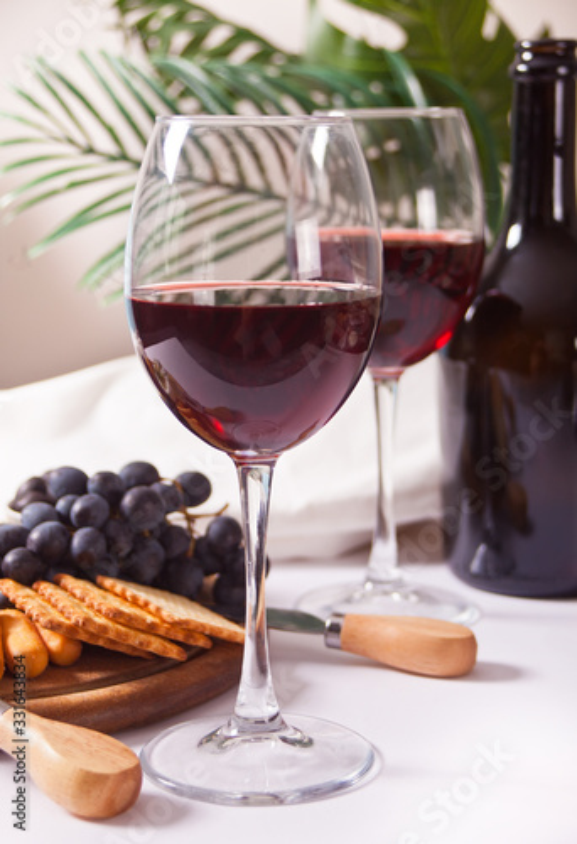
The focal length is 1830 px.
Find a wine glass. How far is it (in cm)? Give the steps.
Position in the image: (253, 384)
Edge pixels: (253, 120), (258, 804)
Size in the image = sqrt((258 - 253)^2 + (804 - 120)^2) = 684 px
Physical size: about 21.5 cm
Distance from the camera = focal length * physical size / size in the image = 1830 * 21.5 / 684 = 57.5 cm
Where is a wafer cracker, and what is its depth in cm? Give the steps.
Position in the image: (127, 611)
Edge pixels: (54, 579), (210, 647)
Size in the image = sqrt((210 - 54)^2 + (647 - 579)^2) = 170 px
Physical size: about 5.9 cm
Distance from the camera = focal length * physical size / size in the image = 1830 * 5.9 / 170 = 63.5 cm
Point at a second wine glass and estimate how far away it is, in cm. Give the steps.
Position in the image: (415, 311)
Edge pixels: (385, 610), (431, 108)
Size in the image = sqrt((431 - 385)^2 + (610 - 108)^2) = 504 px
Physical size: about 20.5 cm
Distance from the camera = focal length * physical size / size in the image = 1830 * 20.5 / 504 = 74.4 cm
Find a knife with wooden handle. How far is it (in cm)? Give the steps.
Position in the image: (390, 640)
Edge pixels: (267, 616), (476, 655)
Size in the image = sqrt((476 - 267)^2 + (655 - 616)^2) = 213 px
Physical size: about 7.8 cm
Distance from the camera = focal length * physical size / size in the image = 1830 * 7.8 / 213 = 67.0 cm
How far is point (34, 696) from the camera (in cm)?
60.9
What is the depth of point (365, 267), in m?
0.583
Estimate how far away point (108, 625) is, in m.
0.621
